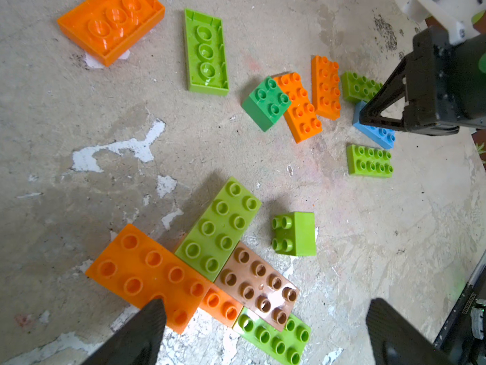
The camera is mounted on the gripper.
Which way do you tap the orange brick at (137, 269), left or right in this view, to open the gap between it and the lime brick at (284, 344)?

Left.

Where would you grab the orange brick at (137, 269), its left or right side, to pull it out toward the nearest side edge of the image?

Left.

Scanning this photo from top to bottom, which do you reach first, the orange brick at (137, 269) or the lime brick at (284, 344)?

The orange brick.

